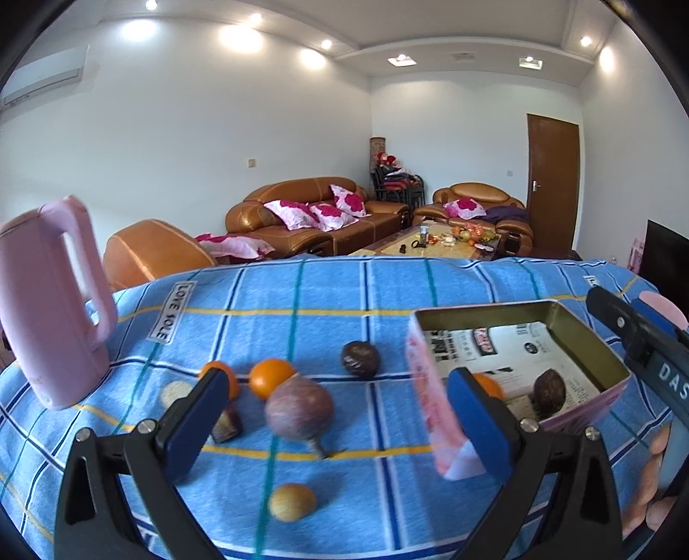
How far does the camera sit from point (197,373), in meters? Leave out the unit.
0.23
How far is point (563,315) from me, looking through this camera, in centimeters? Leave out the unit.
22
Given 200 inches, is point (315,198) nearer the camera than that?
yes
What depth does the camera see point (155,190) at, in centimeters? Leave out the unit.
165
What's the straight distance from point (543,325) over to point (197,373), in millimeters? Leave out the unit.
401
